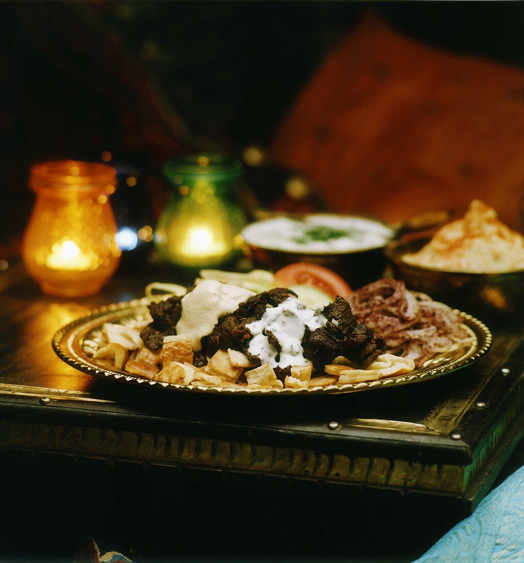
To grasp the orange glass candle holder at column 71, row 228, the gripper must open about 74 mm.
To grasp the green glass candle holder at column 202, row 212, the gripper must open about 70 mm.
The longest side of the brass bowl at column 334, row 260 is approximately 116 mm.
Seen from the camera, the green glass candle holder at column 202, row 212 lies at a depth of 1078 mm.
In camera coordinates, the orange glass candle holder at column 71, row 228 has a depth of 1028 mm.
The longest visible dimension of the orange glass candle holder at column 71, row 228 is 113 mm.
